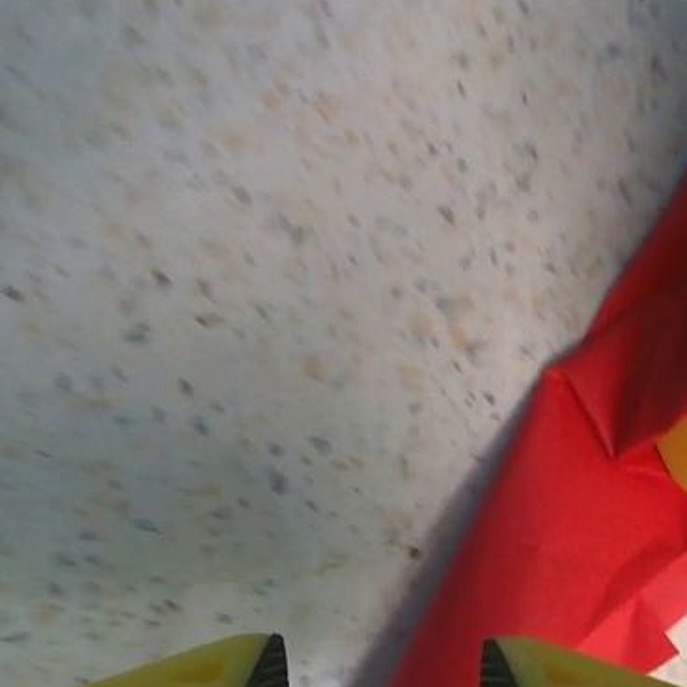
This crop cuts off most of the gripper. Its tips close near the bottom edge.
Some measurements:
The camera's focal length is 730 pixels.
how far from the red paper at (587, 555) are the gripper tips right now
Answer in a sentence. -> From the end effector fingertips to the red paper it is 5.2 cm.
